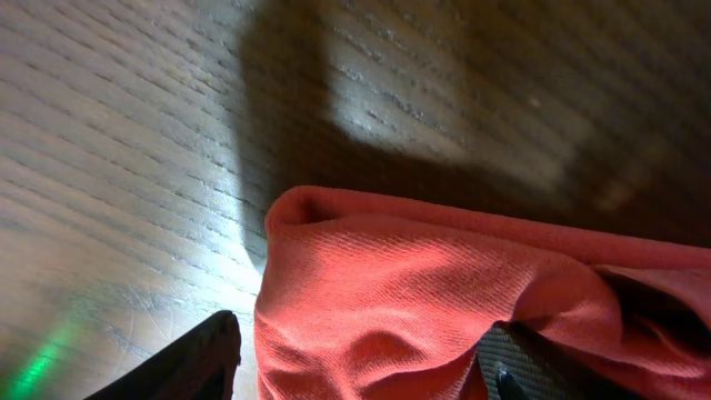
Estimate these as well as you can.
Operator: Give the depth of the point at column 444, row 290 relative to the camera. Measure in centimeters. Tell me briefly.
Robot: 8.0 centimeters or so.
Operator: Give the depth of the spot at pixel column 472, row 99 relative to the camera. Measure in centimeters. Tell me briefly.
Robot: Estimated at 6.8 centimeters.
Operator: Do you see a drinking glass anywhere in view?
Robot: No, there is no drinking glass in view.
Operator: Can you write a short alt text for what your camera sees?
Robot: A crumpled red cloth lies on a wood-grained surface, with dark gripper fingertips at the bottom edge.
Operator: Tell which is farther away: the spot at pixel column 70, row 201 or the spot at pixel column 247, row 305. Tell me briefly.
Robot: I think the spot at pixel column 247, row 305.
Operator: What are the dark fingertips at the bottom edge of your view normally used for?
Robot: They are normally used for gripping and holding objects.
